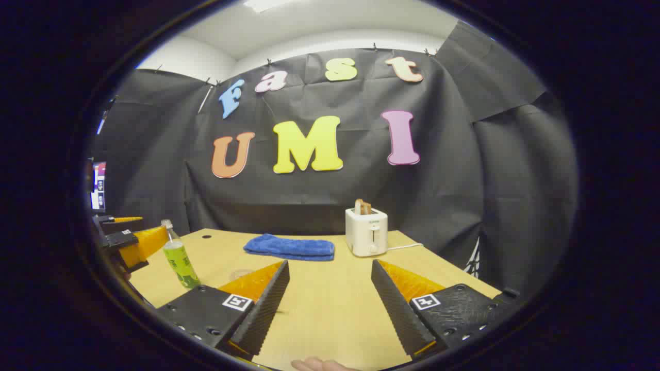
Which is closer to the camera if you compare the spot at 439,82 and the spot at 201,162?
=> The spot at 439,82
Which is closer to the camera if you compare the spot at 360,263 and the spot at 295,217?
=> The spot at 360,263
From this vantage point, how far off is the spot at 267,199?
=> Approx. 78.8 centimeters
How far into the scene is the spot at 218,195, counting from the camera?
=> Approx. 82.3 centimeters
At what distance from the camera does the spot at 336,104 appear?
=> Approx. 79.2 centimeters
